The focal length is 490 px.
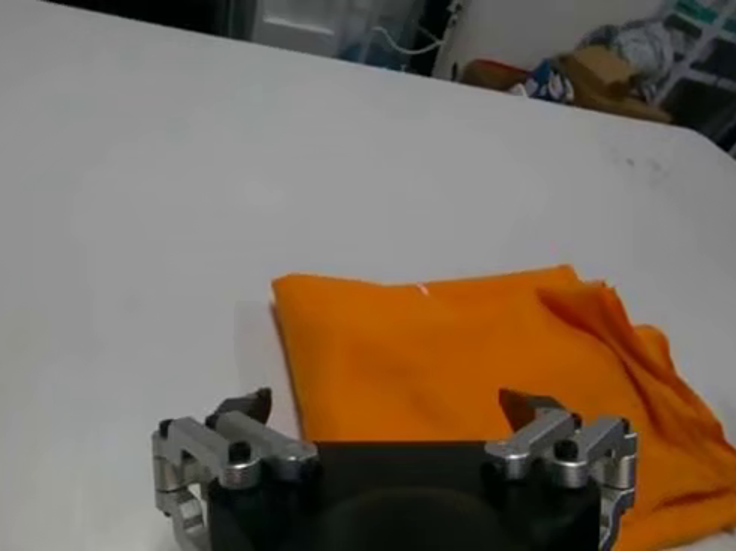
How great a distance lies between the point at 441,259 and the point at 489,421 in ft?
0.49

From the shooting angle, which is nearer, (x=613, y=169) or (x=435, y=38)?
(x=613, y=169)

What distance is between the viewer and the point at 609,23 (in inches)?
94.96

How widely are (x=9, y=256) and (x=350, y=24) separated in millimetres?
1787

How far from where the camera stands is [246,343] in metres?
0.28

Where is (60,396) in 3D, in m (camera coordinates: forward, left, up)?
(0.226, 0.144, -0.056)

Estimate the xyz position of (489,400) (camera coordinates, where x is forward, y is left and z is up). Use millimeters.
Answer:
(288, -71, -73)

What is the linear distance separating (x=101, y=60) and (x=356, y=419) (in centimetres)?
39.8

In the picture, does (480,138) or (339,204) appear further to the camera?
(480,138)

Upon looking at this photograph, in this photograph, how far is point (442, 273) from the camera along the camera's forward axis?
381 millimetres

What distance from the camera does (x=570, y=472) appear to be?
6.10 inches

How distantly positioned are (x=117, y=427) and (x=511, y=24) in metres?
2.48

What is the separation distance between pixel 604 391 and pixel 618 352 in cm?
3.2

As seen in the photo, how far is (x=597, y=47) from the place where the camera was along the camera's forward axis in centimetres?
235.4

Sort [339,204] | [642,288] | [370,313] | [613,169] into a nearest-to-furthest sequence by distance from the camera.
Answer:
[370,313], [339,204], [642,288], [613,169]

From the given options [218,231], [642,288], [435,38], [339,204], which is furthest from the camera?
[435,38]

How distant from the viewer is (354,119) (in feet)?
1.68

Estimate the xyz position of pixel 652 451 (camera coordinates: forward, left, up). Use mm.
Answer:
(295, -171, -106)

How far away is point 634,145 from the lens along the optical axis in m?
0.75

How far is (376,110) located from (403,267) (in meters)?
0.25

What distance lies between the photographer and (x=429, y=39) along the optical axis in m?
1.92

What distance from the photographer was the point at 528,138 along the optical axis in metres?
0.63

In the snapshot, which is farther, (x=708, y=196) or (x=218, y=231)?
(x=708, y=196)
